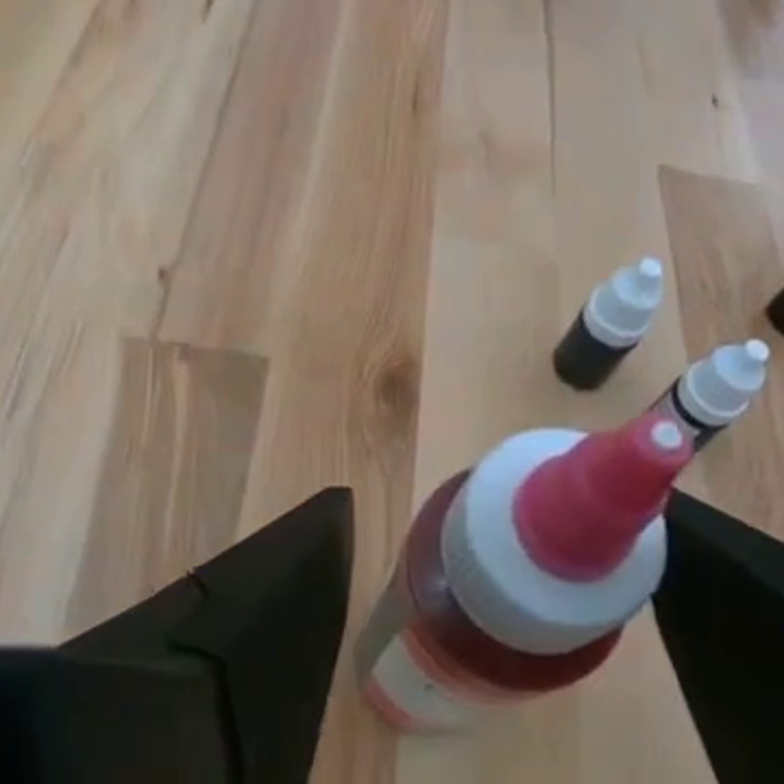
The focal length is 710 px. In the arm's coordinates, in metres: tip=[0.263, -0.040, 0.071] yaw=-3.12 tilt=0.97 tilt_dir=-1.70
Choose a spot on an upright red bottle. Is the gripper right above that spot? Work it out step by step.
Upright red bottle: at (523, 571)
Going straight down, the gripper lands at: (503, 522)
Error right in the picture ≈ -0.004 m
Error up in the picture ≈ -0.016 m
Picture right, in the arm's axes = (cos(yaw), sin(yaw)) = (cos(-3.12), sin(-3.12)) = (-1.000, -0.022)
Picture up, in the arm's axes = (-sin(yaw), cos(yaw)) = (0.022, -1.000)
Move = error right × picture right + error up × picture up = -0.004 × (-1.000, -0.022) + (-0.016) × (0.022, -1.000) = (0.004, 0.016) m
New position = tip + move = (0.263, -0.040) + (0.004, 0.016) = (0.267, -0.024) m
Length of the move = √(0.004² + 0.016²) = 0.016 m
Lined up (within 0.02 m)? 0.016 < 0.02, so yes
